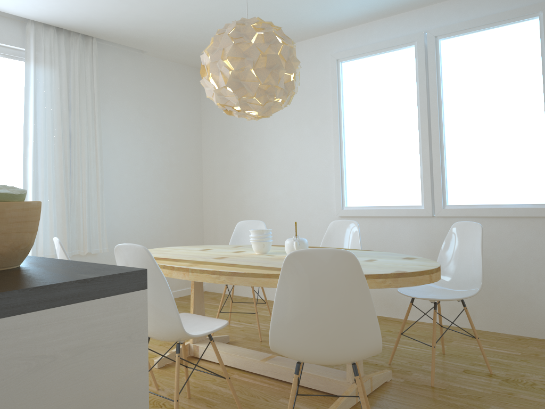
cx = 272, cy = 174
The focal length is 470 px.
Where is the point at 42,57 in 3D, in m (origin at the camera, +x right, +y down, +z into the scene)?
(-2.05, -1.05, 4.20)

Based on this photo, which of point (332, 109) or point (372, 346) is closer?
point (372, 346)

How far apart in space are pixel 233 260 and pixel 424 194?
77.6 inches

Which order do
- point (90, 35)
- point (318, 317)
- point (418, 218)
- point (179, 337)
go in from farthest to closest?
1. point (90, 35)
2. point (418, 218)
3. point (179, 337)
4. point (318, 317)

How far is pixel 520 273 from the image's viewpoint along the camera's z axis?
3.56 m

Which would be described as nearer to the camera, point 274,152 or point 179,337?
point 179,337

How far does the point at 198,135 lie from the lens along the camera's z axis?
5.73m

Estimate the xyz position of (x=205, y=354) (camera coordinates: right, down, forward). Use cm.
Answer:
(-45, 122, 318)

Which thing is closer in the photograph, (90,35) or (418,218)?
(418,218)

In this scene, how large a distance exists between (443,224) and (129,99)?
3339mm

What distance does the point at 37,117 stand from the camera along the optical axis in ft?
13.7

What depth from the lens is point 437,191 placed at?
154 inches

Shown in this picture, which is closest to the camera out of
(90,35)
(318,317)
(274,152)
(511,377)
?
(318,317)

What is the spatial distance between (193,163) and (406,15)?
9.46 feet

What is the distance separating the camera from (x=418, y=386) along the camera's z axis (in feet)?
8.76

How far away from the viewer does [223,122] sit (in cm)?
554

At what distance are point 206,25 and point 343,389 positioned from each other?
3281 mm

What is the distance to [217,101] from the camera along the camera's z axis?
287cm

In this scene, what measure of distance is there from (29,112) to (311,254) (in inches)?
134

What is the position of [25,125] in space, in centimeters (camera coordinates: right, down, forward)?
(-215, -43, 410)

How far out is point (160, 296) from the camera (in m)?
2.07

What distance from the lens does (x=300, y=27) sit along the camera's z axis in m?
4.49

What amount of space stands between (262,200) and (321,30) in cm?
188
